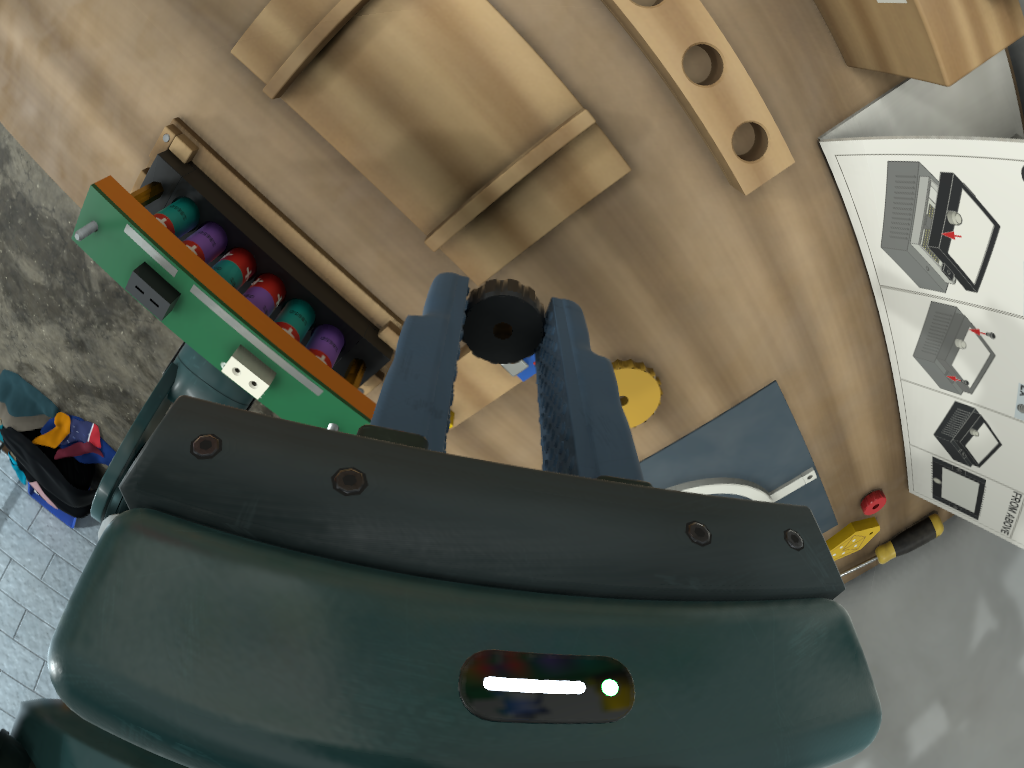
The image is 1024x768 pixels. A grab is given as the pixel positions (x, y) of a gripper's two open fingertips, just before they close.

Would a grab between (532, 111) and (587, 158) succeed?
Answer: Yes

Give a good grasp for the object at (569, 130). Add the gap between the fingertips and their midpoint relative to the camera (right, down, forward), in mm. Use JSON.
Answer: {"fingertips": [[484, 155], [525, 200]], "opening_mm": 31, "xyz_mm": [-3, -101, 222]}

